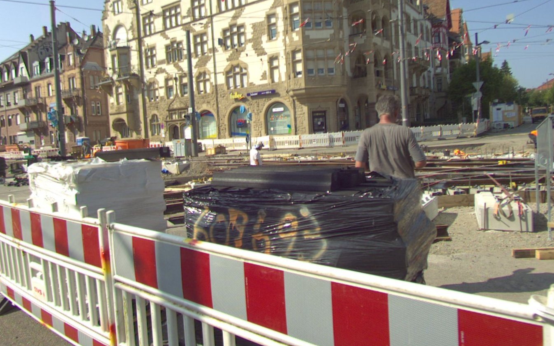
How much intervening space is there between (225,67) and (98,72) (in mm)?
24834

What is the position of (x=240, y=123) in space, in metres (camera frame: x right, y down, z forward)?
(-3.46, -4.46, 37.79)

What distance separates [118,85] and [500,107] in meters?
44.1

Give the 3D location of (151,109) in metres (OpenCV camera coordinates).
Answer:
(-13.85, -6.84, 43.92)

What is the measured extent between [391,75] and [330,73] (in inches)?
338

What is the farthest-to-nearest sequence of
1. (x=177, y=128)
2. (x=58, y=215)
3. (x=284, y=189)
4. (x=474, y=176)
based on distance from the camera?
(x=177, y=128), (x=474, y=176), (x=284, y=189), (x=58, y=215)

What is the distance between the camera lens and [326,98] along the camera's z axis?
33531 millimetres

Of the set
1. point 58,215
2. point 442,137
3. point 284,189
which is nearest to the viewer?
point 58,215

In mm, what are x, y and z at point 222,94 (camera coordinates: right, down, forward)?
(-5170, -7220, 38306)

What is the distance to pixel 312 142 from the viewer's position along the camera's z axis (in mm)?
31591

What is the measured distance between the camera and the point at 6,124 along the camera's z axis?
212 ft

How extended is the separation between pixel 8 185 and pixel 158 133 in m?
27.0

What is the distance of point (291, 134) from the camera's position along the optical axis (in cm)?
3477

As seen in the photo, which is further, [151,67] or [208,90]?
[151,67]

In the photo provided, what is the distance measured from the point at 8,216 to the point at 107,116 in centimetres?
4958

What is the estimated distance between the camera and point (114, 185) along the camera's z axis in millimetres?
14288

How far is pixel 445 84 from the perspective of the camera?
220 feet

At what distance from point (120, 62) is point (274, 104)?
20978mm

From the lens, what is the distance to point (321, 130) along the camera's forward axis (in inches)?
1527

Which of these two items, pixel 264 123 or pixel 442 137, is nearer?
pixel 442 137

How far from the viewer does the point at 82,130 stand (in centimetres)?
5176

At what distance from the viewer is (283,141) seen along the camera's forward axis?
105 feet

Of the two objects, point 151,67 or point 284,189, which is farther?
point 151,67
